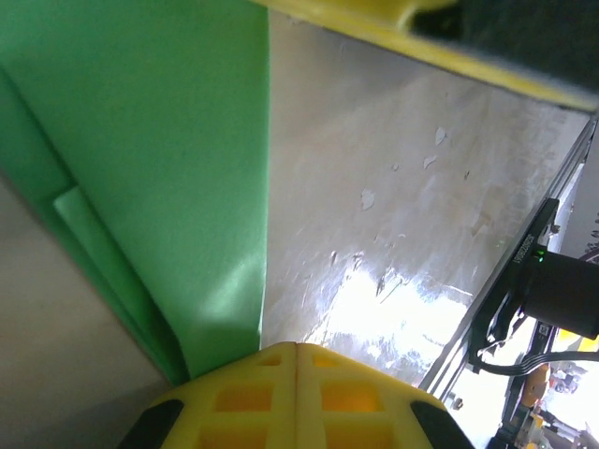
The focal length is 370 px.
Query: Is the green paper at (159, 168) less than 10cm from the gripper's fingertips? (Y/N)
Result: Y
